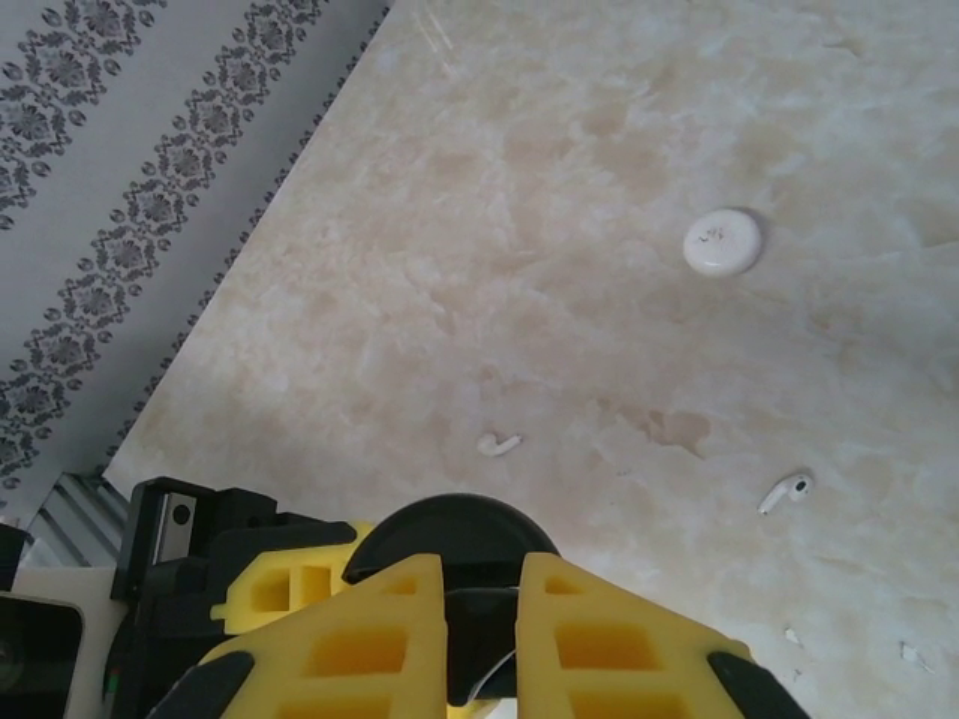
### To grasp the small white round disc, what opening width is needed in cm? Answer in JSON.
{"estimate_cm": 4.8}

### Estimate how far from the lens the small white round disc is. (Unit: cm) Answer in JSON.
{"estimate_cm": 38.9}

